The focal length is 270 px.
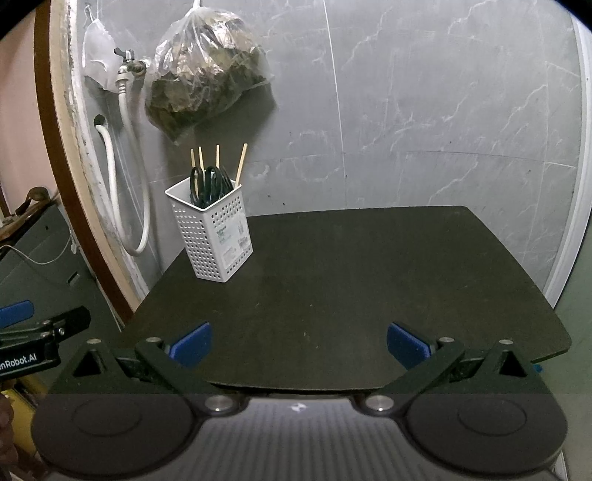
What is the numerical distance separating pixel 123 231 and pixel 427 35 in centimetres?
83.3

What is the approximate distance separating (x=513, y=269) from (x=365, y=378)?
35.3 centimetres

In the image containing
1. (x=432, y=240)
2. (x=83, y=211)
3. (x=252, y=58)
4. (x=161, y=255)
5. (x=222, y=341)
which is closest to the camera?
(x=222, y=341)

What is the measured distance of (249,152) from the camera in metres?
0.626

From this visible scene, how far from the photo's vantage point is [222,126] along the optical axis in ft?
1.953

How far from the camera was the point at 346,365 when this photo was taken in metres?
0.308

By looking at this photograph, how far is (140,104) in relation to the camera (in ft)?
1.849

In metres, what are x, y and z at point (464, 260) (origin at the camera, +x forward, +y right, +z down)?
(0.438, 0.299, 0.010)

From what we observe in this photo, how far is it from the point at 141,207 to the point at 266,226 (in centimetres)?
42.0

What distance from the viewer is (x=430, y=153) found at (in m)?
0.576

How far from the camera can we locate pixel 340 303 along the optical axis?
39.7cm

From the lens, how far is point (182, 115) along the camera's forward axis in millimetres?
452

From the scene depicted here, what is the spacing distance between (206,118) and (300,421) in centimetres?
57.6

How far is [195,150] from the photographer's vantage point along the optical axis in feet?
2.070

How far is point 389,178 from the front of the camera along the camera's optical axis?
0.623m

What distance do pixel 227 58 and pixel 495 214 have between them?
2.502ft

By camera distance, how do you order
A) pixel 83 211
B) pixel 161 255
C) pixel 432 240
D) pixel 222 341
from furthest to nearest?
pixel 161 255 → pixel 83 211 → pixel 432 240 → pixel 222 341

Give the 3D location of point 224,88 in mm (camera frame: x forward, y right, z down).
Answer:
(439, -142, -316)

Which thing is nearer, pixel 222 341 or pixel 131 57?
pixel 222 341

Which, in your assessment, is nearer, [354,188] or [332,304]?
[332,304]

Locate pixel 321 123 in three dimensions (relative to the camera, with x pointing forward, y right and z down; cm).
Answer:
(57.4, 4.9, -30.0)

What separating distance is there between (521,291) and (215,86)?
651 millimetres

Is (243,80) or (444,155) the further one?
(444,155)
